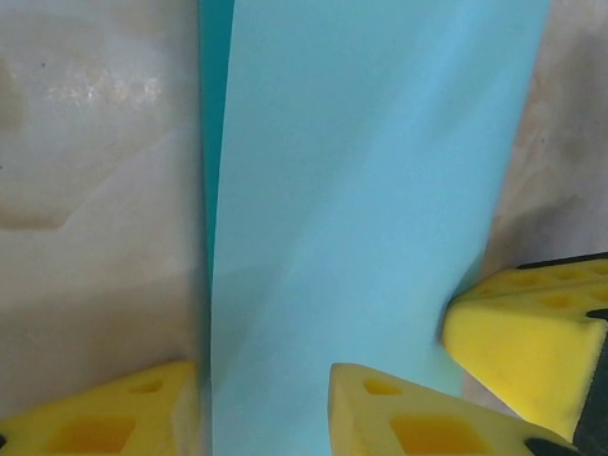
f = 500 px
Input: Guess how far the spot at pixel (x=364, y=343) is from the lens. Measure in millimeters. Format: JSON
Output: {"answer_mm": 129}
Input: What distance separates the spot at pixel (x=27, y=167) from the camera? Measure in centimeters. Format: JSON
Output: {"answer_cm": 6.4}
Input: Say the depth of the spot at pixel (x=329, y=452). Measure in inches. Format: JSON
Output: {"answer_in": 5.2}
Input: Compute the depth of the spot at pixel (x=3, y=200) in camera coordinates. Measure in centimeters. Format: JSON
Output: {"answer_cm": 6.3}
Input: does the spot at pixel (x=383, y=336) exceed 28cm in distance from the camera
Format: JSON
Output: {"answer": false}
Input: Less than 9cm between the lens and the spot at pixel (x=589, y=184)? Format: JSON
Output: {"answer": false}
